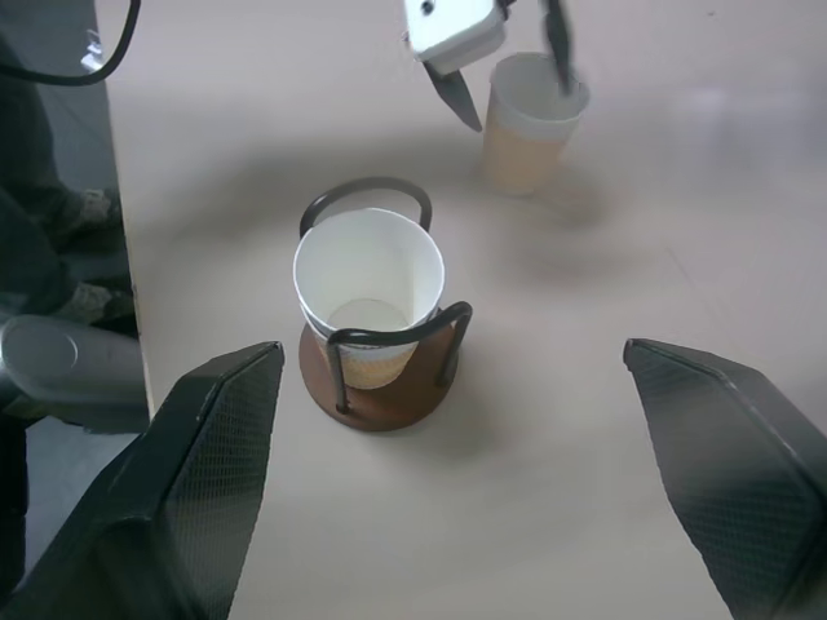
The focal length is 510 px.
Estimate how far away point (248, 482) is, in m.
0.08
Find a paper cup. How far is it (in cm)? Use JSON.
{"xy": [533, 122], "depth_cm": 33.6}
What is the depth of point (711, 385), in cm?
7.5
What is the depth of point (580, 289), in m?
0.37
